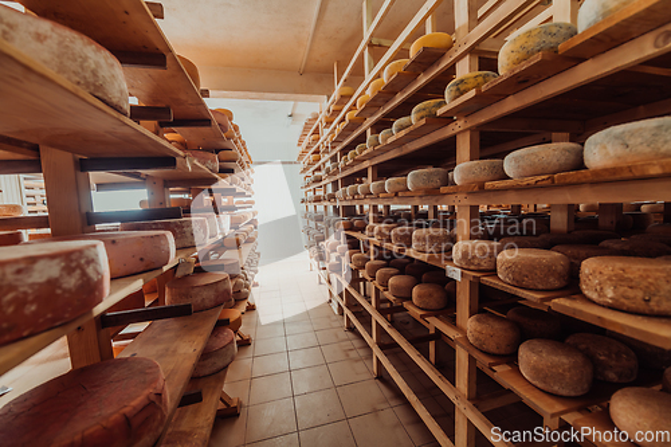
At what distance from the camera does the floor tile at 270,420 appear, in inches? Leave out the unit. 70.5
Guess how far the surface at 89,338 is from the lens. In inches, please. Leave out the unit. 45.7
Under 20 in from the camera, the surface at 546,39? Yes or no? no
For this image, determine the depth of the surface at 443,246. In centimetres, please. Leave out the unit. 158.0
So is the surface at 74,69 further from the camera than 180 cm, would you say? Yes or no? no
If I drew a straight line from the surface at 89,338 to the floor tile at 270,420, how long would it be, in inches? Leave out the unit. 41.4
